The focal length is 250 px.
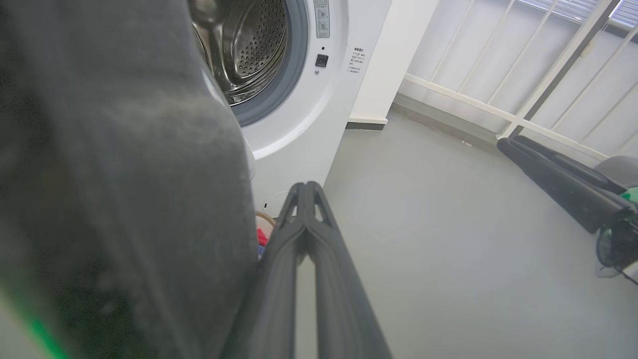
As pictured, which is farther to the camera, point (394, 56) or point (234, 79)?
point (394, 56)

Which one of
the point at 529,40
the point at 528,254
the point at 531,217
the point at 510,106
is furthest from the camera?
the point at 510,106

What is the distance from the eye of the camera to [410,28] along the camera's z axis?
3.615 feet

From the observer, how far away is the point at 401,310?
0.628 metres

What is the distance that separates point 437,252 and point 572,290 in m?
0.538

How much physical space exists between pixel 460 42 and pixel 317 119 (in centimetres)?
158.4

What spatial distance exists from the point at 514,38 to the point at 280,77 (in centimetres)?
170.7

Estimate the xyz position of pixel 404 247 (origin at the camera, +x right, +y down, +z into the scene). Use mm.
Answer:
(288, 243, 799)

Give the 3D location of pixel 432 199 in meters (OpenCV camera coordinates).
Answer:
(0.495, 0.114, 1.040)

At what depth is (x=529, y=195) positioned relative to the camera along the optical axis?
4.229ft

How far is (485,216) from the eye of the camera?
1.037m

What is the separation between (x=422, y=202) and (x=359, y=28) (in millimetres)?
778

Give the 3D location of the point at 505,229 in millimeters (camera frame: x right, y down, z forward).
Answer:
(791, 235, 1001)

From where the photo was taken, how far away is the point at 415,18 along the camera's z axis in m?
1.080

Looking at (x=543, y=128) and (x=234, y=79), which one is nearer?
(x=234, y=79)

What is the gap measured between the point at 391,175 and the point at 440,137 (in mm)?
723

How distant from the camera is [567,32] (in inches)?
50.17

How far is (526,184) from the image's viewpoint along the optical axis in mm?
1352

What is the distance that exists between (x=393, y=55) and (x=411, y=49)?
4.05 inches

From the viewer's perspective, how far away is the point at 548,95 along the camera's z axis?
145.0 centimetres

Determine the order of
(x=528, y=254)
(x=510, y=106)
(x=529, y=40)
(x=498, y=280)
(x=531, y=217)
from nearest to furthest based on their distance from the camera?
1. (x=498, y=280)
2. (x=528, y=254)
3. (x=531, y=217)
4. (x=529, y=40)
5. (x=510, y=106)

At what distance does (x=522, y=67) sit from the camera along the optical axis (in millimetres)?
1465

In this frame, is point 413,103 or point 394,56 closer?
point 394,56
